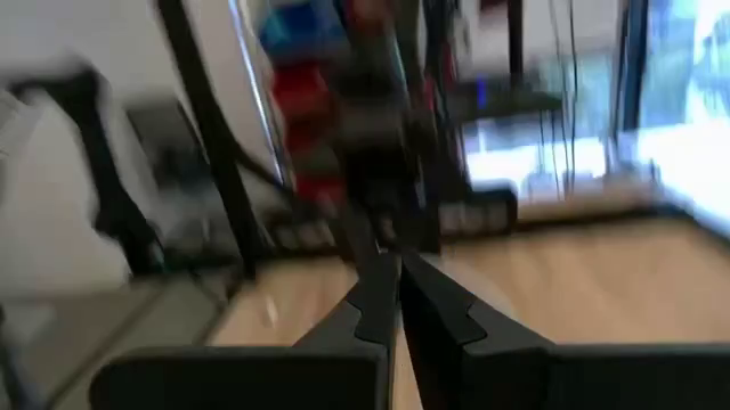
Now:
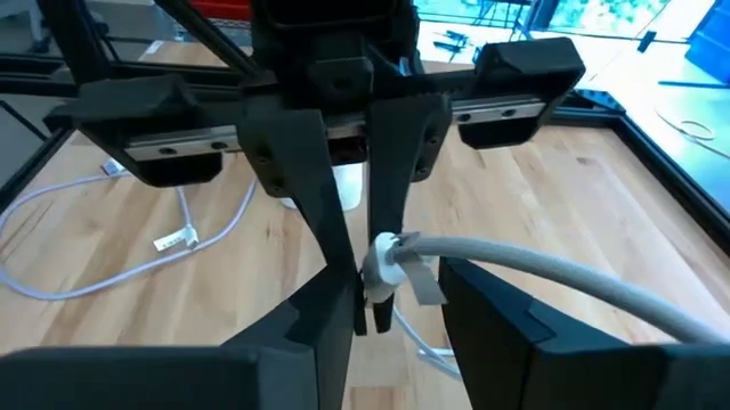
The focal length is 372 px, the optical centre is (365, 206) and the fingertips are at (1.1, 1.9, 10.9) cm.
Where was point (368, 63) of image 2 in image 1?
[395, 194]
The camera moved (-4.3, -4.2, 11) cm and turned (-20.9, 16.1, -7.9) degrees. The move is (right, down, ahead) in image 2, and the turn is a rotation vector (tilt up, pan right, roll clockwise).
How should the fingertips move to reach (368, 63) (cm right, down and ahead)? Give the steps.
Match in image 1: (395, 194)
Lens distortion: small
With the camera's turn undone = (395, 194) rotated by (20.9, -16.1, 7.9) degrees = (298, 45)
Parallax in x = 298 - 368 = -70 px
Pixels from centre = 298 - 365 = -67 px
Depth = (focal length · move right - pixels from centre · move ahead) / parallax = (372 · (-4.3) - (-67) · 11) / (-70) = (-1599.6 - (-737)) / (-70) = -862.6 / (-70) = 12.3 cm
Right of the camera = (x - centre x) · depth / focal length = (368 - 365) · 12.3 / 372 = 0.1 cm
Down from the camera = (y - centre y) · depth / focal length = (63 - 206) · 12.3 / 372 = -4.7 cm
Offset = (right, down, depth) - fingertips = (0.1, -4.7, 12.3) - (1.1, 1.9, 10.9) = (-1.0, -6.6, 1.4) cm
Is that point where the fingertips would close? no
